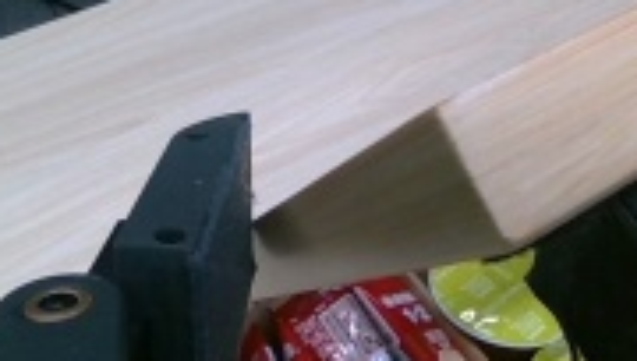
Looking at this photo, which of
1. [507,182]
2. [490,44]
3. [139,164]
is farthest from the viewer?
[490,44]

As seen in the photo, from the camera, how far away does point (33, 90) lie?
0.45 meters

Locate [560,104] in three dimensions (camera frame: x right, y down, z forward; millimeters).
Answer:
(23, -7, 71)

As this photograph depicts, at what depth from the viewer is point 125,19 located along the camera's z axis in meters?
0.49

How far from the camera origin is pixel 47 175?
407 mm

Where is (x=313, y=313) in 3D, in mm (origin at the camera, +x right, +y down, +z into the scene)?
(-2, 45, 266)

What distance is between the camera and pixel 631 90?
0.240 feet

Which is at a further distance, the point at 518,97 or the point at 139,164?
the point at 139,164

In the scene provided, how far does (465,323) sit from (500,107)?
0.648ft

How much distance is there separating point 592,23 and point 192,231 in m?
0.46

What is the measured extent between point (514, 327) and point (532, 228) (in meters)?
0.20

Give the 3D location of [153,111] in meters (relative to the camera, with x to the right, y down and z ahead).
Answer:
(-0.093, -0.040, 0.437)

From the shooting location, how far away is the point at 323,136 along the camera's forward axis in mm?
422

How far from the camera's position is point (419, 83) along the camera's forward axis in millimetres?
448

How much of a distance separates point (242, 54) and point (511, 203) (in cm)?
41.2

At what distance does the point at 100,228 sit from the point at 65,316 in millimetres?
328

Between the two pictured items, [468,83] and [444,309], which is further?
[468,83]

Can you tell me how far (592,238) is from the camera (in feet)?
0.28

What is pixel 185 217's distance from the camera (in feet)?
0.26

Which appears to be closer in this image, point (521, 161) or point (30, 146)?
point (521, 161)

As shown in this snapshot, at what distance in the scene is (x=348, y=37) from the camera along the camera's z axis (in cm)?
47.6

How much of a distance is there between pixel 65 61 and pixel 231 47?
101 millimetres

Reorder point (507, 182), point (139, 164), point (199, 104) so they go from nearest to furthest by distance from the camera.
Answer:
1. point (507, 182)
2. point (139, 164)
3. point (199, 104)
